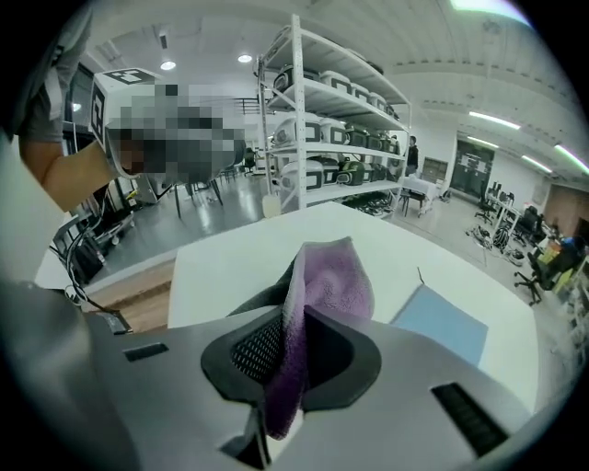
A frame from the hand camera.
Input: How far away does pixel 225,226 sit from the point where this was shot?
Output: 157.3 cm
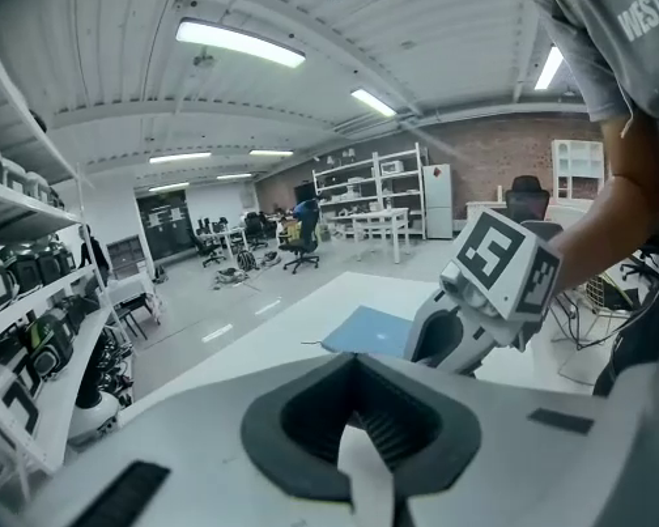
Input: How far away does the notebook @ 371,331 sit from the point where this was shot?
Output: 40.6 cm
